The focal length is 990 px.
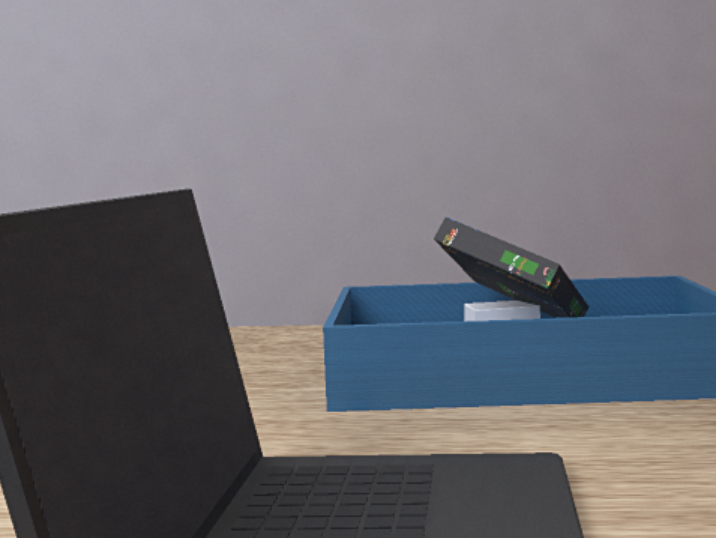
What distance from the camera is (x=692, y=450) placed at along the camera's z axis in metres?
0.707

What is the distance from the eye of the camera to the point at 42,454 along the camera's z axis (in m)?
0.404

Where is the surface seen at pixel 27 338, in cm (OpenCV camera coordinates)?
(-13.5, 2.9, 41.5)

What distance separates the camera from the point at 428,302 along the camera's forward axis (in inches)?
43.47

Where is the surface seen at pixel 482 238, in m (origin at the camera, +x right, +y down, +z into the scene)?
(0.119, -0.029, 0.935)

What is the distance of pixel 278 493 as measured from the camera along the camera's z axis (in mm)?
623

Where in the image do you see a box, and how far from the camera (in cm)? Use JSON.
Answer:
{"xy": [511, 269], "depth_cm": 91.2}

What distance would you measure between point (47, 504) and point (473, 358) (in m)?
0.507

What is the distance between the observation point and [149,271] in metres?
0.571

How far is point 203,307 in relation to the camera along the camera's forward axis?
0.652m

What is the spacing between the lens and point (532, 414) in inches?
32.54

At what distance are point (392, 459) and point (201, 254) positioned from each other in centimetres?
19.2

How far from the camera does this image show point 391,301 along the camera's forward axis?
1.106 metres
